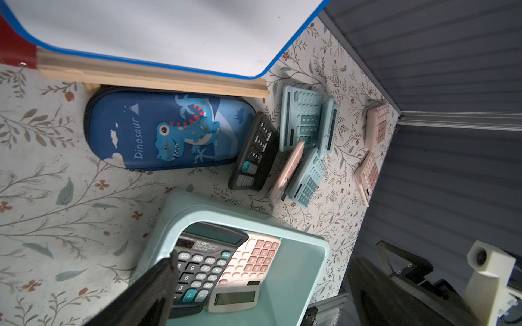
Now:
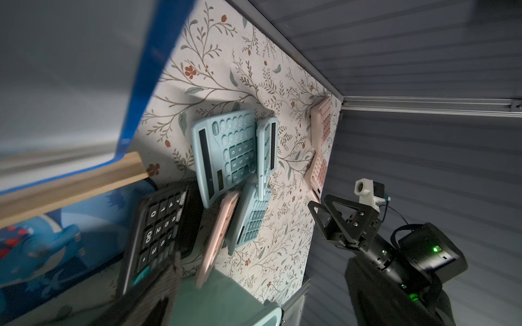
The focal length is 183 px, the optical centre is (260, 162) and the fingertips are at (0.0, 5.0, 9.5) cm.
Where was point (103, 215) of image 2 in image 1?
[230, 123]
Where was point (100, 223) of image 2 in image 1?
[228, 128]
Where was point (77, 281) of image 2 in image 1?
[207, 163]
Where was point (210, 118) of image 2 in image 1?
[294, 87]
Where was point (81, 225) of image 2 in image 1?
[221, 124]
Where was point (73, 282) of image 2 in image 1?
[206, 161]
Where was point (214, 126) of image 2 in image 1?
[295, 94]
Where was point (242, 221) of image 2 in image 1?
[300, 179]
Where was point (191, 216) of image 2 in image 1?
[270, 153]
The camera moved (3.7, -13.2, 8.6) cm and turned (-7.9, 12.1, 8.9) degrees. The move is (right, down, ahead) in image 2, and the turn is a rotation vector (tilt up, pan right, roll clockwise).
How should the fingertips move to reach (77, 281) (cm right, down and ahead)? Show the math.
Same point in image 1: (207, 163)
Lens distortion: small
Corrected for the turn = (207, 163) rotated by (7.9, -12.1, -8.9) degrees = (160, 149)
Disparity in y = 149 - 281 = -132 px
Pixels from centre = 149 - 162 = -13 px
Depth = (focal length * move down - pixels from centre * move ahead) / disparity = (183 * (-13.2) - (-13) * 8.6) / (-132) = (-2415.6 - (-111.8)) / (-132) = -2303.8 / (-132) = 17.5 cm
Right of the camera: about -17.6 cm
Down from the camera: about 10.7 cm
From the fingertips = (right, down, depth) - fingertips = (-17.6, 10.7, 17.5) - (0.0, 5.0, 9.5) = (-17.6, 5.7, 8.0) cm
Between the fingers? no
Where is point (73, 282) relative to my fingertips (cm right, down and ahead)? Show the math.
Same point in image 1: (206, 161)
Lens distortion: small
Corrected for the turn = (206, 161) rotated by (7.9, -12.1, -8.9) degrees = (158, 147)
Disparity in y = 147 - 282 = -135 px
Pixels from centre = 147 - 162 = -15 px
Depth = (focal length * move down - pixels from centre * move ahead) / disparity = (183 * (-13.2) - (-15) * 8.6) / (-135) = (-2415.6 - (-129)) / (-135) = -2286.6 / (-135) = 16.9 cm
Right of the camera: about -17.3 cm
Down from the camera: about 10.3 cm
From the fingertips = (right, down, depth) - fingertips = (-17.3, 10.3, 16.9) - (0.0, 5.0, 9.5) = (-17.3, 5.3, 7.4) cm
Between the fingers? no
